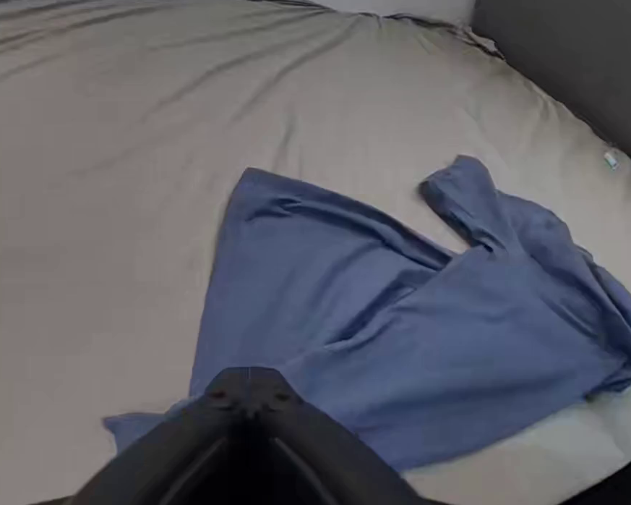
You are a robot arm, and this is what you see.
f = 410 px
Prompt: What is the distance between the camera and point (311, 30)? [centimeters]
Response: Around 104.2 cm.

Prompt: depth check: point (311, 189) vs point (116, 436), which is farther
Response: Point (311, 189).

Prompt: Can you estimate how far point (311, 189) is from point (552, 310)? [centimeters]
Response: Roughly 33.9 cm in a straight line.

